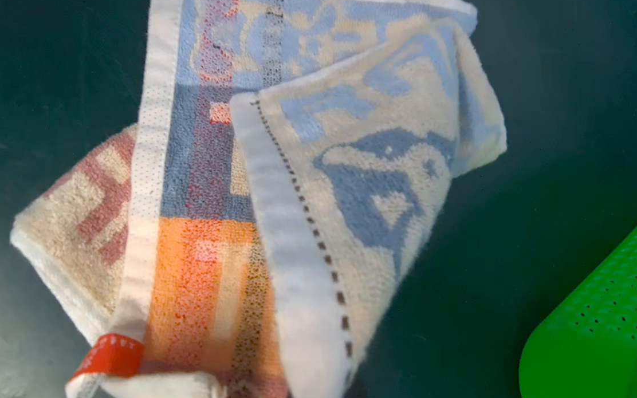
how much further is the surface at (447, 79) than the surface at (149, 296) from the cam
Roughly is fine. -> approximately 28 millimeters
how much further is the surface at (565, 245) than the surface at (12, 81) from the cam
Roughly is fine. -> approximately 96 millimeters
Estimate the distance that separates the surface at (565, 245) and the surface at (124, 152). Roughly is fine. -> approximately 274 millimeters
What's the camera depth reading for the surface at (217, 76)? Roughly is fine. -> approximately 188 millimeters
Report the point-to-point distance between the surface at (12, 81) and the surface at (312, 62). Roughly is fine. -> approximately 142 millimeters
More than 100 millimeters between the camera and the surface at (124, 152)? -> yes
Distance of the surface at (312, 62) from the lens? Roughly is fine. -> approximately 199 millimeters
